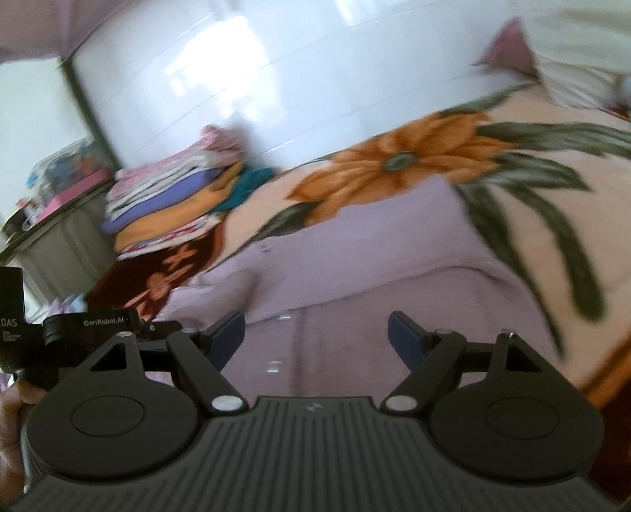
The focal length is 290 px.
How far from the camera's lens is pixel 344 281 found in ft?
0.976

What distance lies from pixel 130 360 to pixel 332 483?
6.3cm

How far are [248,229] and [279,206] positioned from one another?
0.089 metres

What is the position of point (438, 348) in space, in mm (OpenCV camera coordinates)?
(38, 31, 80)

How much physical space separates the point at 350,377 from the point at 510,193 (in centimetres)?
26.5

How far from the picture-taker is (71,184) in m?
0.759

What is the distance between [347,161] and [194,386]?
66.9 centimetres

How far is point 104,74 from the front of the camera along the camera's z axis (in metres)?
0.747

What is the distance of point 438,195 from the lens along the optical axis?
0.332 meters

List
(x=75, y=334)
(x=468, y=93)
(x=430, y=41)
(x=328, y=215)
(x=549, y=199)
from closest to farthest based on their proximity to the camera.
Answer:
1. (x=75, y=334)
2. (x=549, y=199)
3. (x=328, y=215)
4. (x=430, y=41)
5. (x=468, y=93)

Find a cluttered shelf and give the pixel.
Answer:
[59, 185]

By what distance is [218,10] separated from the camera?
0.651m

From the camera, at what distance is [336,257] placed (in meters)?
0.346

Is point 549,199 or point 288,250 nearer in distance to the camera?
point 549,199

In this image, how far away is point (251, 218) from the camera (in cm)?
68.4

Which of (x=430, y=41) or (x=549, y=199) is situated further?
(x=430, y=41)

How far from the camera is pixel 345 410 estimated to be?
0.054 m

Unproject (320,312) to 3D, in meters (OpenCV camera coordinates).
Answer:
(0.005, 0.062, 0.276)
